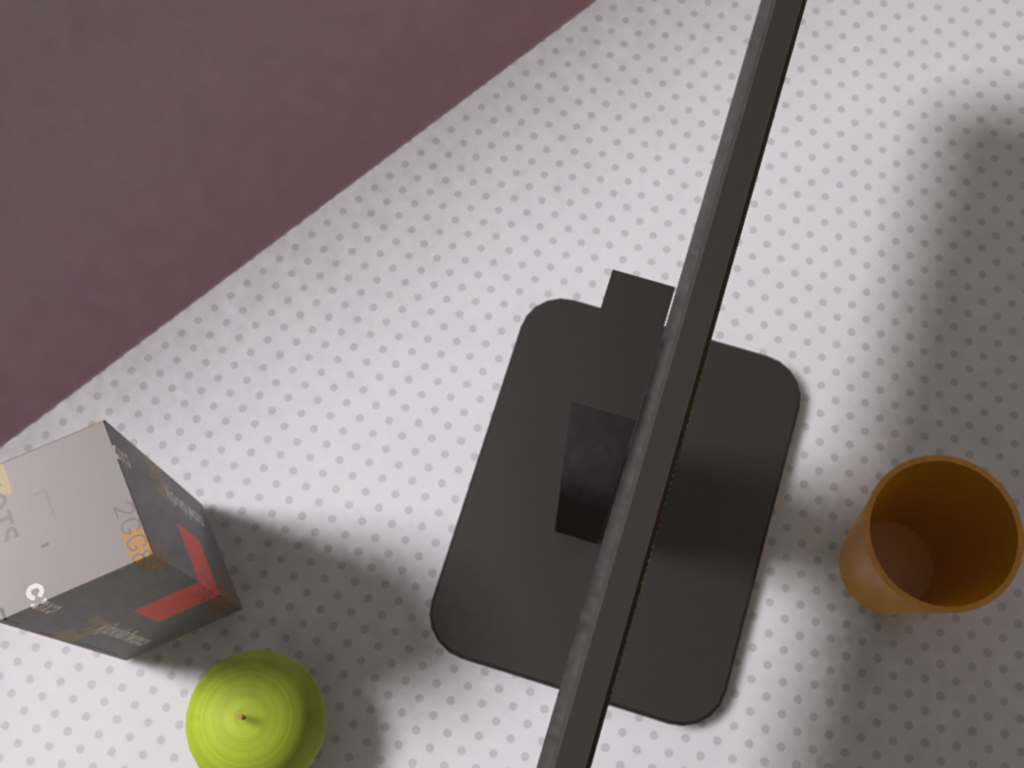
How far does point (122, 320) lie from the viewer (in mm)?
1279

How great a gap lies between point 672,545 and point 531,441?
100 millimetres

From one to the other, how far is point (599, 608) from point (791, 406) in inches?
20.30

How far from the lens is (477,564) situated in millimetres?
749

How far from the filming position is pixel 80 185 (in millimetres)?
1055

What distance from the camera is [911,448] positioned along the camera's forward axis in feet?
2.547

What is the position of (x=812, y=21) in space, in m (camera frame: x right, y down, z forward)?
(0.193, -0.233, 0.857)

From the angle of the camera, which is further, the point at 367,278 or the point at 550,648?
the point at 367,278

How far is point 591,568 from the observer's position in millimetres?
748

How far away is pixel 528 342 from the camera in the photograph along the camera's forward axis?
78.6 cm

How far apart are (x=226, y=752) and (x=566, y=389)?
0.275m

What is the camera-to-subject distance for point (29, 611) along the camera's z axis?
568 millimetres

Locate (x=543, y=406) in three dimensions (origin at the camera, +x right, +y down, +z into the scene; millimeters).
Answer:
(18, 13, 775)

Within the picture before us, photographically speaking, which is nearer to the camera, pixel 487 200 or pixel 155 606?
pixel 155 606

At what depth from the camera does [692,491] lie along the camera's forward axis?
29.91 inches

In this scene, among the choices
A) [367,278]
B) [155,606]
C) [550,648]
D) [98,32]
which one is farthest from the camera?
[98,32]

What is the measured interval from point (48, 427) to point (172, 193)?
42.3 centimetres
